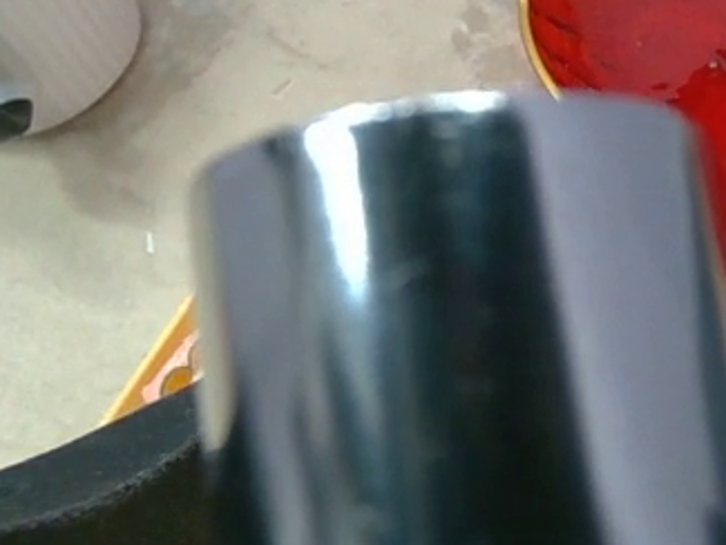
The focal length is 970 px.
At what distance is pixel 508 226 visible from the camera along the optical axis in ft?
0.31

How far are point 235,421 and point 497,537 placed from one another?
29 mm

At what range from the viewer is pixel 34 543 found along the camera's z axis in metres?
0.07

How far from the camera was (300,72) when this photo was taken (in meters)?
0.38

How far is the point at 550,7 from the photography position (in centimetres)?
32.0

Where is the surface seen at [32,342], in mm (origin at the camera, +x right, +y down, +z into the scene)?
(-103, 22, 347)

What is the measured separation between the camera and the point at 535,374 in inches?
3.59

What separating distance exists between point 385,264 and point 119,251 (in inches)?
10.73

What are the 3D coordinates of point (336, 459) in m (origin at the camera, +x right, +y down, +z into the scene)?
(-0.002, 0.018, 0.096)

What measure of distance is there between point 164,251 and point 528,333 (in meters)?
0.27

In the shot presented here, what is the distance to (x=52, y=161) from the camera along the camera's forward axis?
1.258ft

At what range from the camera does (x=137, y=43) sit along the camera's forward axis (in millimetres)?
394

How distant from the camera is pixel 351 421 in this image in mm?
96

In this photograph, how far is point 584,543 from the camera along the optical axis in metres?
0.09

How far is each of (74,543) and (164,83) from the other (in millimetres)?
330

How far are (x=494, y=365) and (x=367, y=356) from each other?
12 mm

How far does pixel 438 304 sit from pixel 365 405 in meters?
0.01

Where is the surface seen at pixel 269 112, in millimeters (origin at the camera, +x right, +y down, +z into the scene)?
(-33, -59, 370)
